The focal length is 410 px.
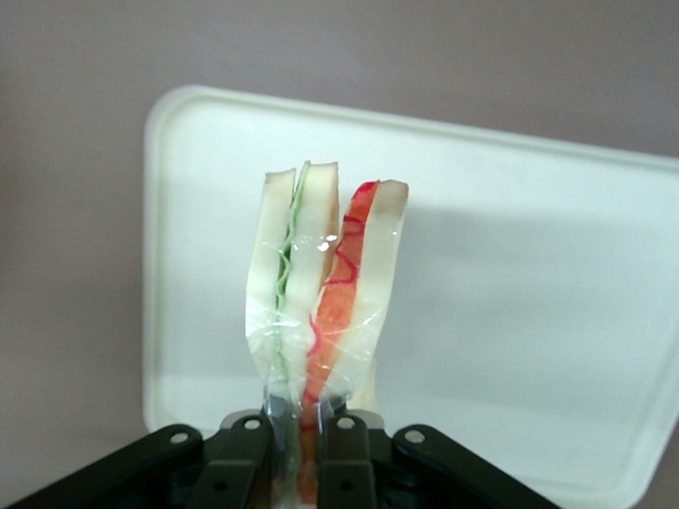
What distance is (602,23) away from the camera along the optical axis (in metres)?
0.23

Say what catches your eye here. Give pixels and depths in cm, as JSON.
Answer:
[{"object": "wrapped sandwich", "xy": [325, 285], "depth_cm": 13.8}]

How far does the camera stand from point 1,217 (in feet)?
0.92

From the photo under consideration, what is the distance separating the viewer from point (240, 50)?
246 millimetres

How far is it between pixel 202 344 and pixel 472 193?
21.6 cm

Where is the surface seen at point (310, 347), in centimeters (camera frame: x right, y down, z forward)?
(-1.0, 2.8, 13.1)

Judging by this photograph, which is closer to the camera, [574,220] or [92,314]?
[574,220]

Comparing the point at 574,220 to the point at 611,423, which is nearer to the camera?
the point at 574,220

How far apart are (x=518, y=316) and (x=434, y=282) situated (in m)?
0.06

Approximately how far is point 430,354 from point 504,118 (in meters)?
0.17

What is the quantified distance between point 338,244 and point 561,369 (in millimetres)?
234

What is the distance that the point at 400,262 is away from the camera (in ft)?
0.91

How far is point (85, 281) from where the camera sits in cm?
29.2

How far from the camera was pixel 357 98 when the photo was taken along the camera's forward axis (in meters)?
0.25

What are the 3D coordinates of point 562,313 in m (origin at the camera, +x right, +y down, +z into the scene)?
(0.152, 0.037, 0.282)

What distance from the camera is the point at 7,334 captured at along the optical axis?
1.006 ft

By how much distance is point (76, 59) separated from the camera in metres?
0.25

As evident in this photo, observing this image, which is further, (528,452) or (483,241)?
(528,452)
